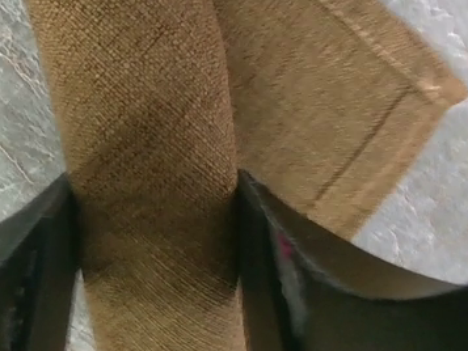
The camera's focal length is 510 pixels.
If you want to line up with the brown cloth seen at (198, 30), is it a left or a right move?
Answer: right
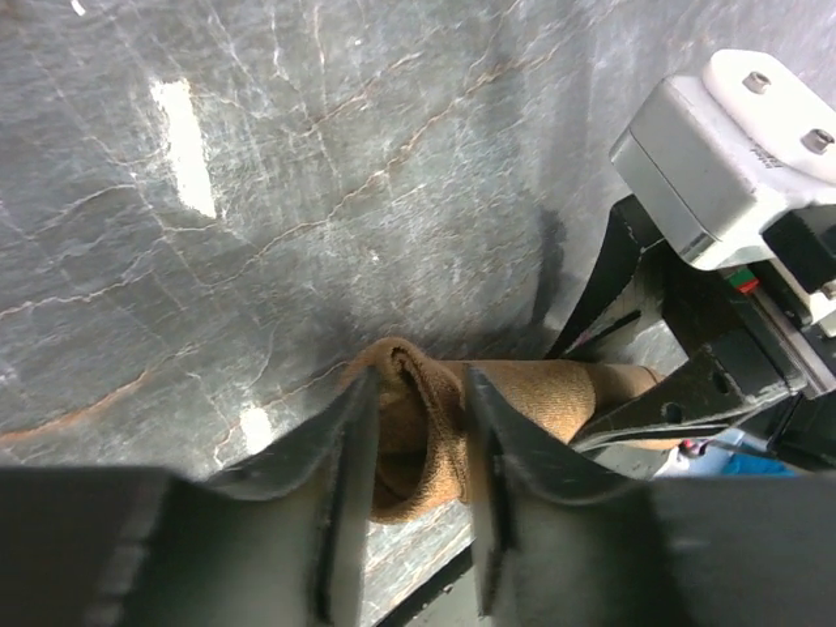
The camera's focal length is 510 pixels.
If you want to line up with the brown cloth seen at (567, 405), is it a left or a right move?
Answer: right
